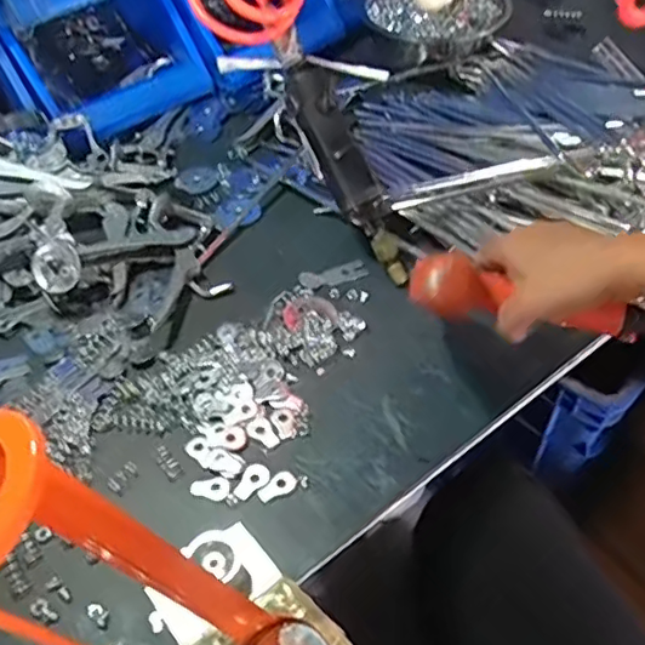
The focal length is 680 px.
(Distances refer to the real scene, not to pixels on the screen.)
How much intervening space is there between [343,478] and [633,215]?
0.327 metres

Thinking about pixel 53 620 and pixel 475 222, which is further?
pixel 475 222

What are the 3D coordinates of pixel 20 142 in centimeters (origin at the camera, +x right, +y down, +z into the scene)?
(-32.0, -19.0, 72.3)

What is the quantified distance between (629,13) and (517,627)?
0.451 meters

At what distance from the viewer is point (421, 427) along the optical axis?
1.715 feet

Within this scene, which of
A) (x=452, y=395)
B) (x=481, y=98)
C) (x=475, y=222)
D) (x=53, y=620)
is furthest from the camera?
(x=481, y=98)

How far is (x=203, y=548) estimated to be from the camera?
1.433 feet

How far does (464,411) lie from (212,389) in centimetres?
19.9

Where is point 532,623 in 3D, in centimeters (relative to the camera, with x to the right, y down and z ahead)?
(15.8, 22.7, 51.5)

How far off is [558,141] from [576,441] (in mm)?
364

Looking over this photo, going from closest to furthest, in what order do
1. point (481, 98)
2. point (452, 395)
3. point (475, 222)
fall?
point (452, 395)
point (475, 222)
point (481, 98)

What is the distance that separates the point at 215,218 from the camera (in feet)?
2.279

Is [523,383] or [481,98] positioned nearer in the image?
[523,383]

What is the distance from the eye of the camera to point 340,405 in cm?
53.6

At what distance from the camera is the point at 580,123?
60.9 cm

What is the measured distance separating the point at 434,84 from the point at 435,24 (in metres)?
0.079

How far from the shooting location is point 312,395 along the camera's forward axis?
21.31 inches

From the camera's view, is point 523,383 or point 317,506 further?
point 523,383

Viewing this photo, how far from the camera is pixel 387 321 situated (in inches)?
23.20

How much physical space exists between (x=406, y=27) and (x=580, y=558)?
64.5 centimetres

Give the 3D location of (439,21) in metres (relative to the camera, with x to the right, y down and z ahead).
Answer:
(0.149, -0.385, 0.874)

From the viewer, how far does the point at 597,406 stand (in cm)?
73.2

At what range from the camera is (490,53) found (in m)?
0.847
